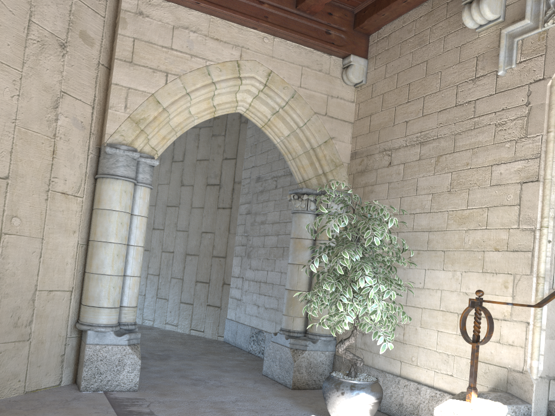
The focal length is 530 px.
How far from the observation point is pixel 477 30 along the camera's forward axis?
3610mm

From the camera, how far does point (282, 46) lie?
15.0ft

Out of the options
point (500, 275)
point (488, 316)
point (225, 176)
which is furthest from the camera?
point (225, 176)

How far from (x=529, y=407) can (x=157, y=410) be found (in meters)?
2.22

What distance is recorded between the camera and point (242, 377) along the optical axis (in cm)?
463

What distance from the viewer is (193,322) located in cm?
716

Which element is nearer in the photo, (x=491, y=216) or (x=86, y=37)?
(x=491, y=216)

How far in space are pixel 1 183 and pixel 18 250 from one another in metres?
0.44

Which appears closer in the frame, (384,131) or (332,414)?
(332,414)

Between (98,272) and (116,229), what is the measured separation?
0.33m

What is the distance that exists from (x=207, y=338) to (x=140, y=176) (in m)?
3.50

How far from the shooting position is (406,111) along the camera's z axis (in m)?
4.20

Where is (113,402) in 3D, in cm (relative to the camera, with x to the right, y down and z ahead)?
(-109, 129, 342)

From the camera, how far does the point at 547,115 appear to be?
121 inches

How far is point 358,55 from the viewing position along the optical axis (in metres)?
4.76

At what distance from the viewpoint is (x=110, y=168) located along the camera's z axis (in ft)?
12.5

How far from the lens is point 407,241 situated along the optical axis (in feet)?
13.0

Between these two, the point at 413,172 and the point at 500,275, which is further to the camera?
the point at 413,172

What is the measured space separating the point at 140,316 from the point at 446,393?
5428mm

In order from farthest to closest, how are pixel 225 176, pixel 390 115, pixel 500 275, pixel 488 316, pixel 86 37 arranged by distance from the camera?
pixel 225 176 → pixel 390 115 → pixel 86 37 → pixel 500 275 → pixel 488 316

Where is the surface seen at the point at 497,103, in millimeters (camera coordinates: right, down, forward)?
(1397, -660, 3401)

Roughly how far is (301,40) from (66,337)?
9.93 ft

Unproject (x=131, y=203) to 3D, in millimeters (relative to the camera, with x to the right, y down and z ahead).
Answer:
(-1083, -30, 3923)
